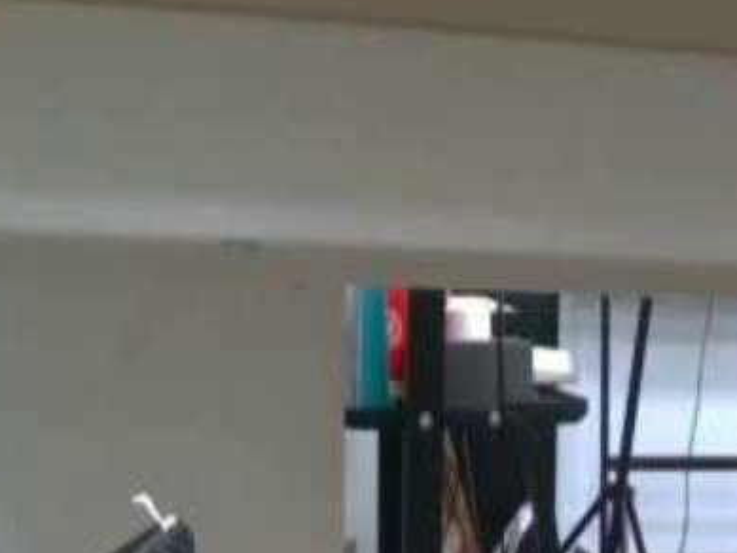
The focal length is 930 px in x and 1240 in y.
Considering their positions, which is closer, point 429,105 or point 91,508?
point 429,105

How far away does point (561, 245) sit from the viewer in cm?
26.2

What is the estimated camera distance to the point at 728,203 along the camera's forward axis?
26.3cm

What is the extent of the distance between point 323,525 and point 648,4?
2.059ft

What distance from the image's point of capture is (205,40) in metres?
0.258

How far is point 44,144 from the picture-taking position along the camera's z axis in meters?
0.257

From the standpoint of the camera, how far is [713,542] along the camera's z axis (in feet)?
9.465

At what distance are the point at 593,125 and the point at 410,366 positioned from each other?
702 mm

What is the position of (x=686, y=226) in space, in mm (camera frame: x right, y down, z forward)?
(94, -11, 263)

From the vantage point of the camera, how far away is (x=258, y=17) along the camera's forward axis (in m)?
0.259

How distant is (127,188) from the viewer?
25.8 cm

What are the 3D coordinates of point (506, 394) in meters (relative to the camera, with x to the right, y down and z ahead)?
(0.148, 0.094, 0.956)

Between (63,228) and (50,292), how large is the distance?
56.0 cm

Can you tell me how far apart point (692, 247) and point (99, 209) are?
0.165 metres

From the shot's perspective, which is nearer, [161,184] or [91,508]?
[161,184]

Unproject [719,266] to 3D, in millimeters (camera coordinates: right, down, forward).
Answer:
(105, -3, 265)

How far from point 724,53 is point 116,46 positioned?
0.547ft

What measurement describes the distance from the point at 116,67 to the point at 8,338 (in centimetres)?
58.7

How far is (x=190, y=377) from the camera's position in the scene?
80.3 cm

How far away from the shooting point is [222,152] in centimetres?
25.8
